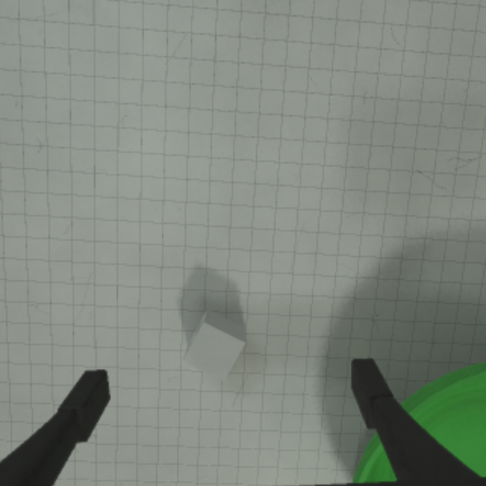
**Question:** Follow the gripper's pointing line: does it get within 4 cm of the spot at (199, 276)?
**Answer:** Yes.

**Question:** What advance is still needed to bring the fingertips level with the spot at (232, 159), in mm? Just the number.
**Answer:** 126

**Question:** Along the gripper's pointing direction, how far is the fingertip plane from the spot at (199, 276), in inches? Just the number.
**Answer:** 4.9

